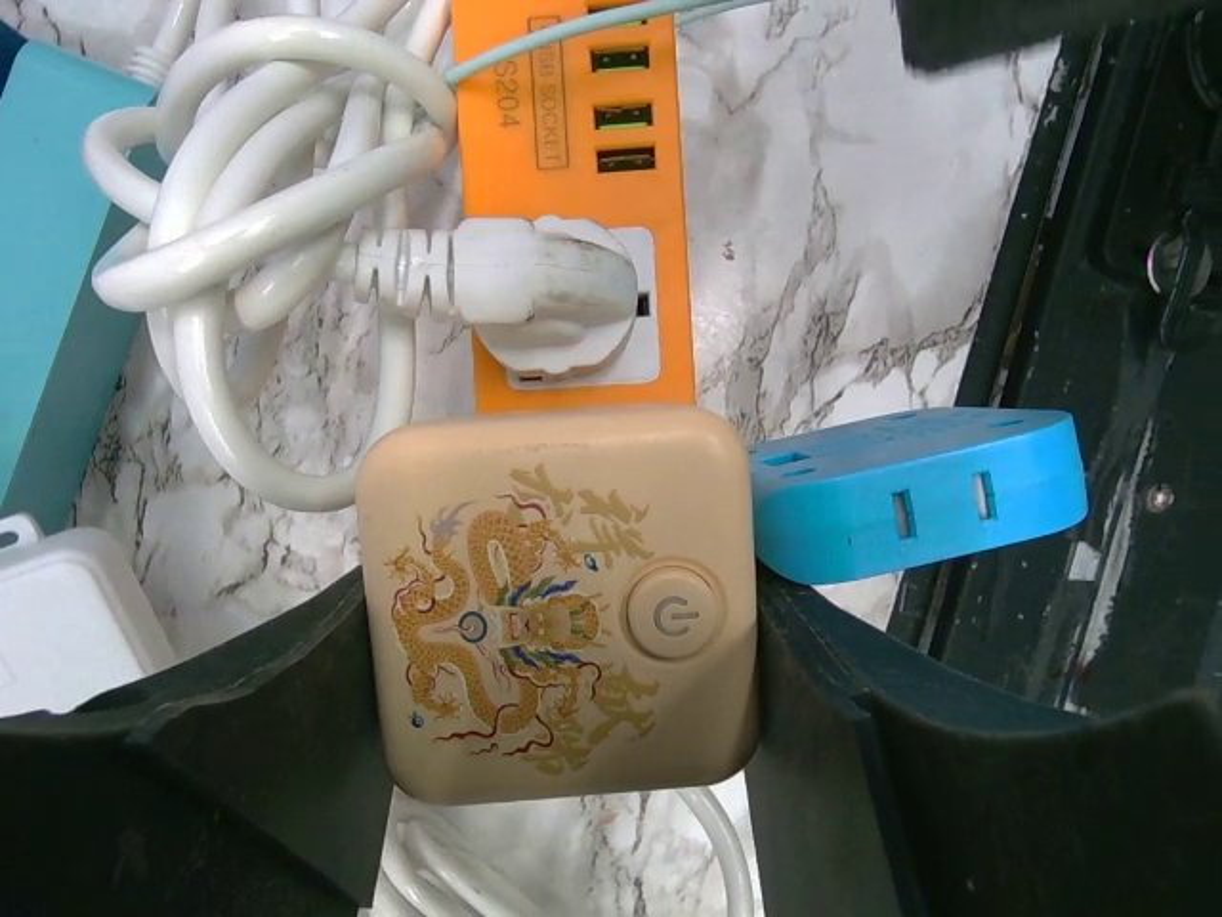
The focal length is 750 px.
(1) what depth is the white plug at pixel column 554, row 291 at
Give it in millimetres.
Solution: Roughly 135 millimetres from the viewpoint.
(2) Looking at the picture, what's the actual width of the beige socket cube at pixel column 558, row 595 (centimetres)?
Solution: About 5.4 centimetres.
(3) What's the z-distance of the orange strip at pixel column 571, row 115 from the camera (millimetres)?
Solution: About 160 millimetres.
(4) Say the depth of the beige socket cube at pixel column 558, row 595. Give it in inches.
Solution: Roughly 4.1 inches.
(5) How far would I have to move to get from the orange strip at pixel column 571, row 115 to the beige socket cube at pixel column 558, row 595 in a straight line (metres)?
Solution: 0.109 metres
